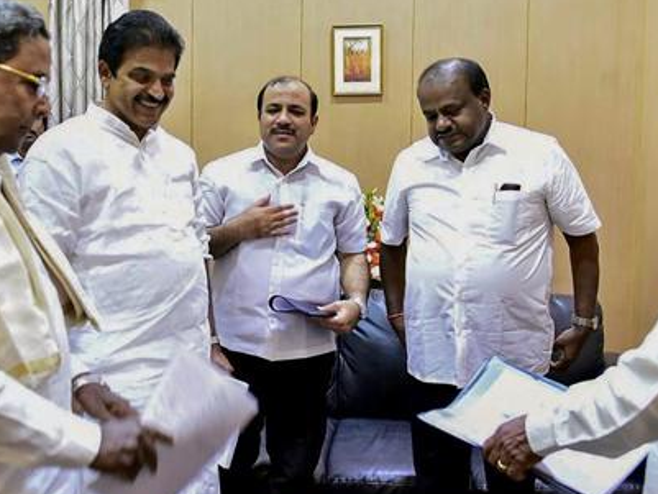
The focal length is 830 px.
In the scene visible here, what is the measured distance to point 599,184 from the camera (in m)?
4.07

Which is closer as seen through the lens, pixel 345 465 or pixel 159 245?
pixel 159 245

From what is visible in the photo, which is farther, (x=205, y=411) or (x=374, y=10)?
(x=374, y=10)

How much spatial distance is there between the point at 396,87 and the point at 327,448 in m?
1.93

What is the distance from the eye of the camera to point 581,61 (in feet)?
13.3

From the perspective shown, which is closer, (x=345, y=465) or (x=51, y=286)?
(x=51, y=286)

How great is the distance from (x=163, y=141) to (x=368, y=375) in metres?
1.58

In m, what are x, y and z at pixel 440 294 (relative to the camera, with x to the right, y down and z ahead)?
(0.32, 0.14, 2.39)

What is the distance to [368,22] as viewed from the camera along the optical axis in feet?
13.6

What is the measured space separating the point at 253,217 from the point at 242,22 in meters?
1.96

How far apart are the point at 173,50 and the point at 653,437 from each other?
143 cm

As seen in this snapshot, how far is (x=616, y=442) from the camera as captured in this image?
1.25 m

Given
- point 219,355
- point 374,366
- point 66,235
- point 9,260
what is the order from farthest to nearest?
1. point 374,366
2. point 219,355
3. point 66,235
4. point 9,260

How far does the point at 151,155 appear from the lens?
2085 mm

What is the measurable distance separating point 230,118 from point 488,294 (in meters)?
2.29

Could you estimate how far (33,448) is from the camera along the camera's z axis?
1.12 meters

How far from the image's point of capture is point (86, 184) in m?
1.91

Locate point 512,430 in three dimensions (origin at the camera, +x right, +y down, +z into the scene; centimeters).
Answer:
(32, 32, 142)

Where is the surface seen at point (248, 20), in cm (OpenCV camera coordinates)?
(-40, -114, 420)

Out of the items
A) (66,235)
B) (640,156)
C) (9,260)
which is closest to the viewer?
(9,260)

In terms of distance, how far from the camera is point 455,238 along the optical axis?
2372 mm

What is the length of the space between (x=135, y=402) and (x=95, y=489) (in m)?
0.77

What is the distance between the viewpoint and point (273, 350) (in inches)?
101
